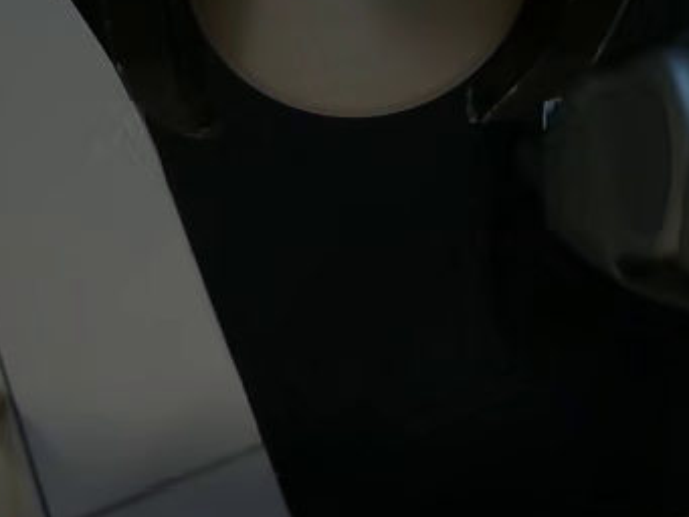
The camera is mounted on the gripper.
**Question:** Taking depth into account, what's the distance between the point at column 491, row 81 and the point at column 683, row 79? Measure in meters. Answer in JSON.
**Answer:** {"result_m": 0.178}

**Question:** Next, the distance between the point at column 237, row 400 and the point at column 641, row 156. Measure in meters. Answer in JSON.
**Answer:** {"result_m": 0.306}

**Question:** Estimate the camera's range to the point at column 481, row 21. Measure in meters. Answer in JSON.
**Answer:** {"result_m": 0.080}

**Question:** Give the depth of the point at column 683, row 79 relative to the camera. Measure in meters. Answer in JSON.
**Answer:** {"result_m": 0.249}

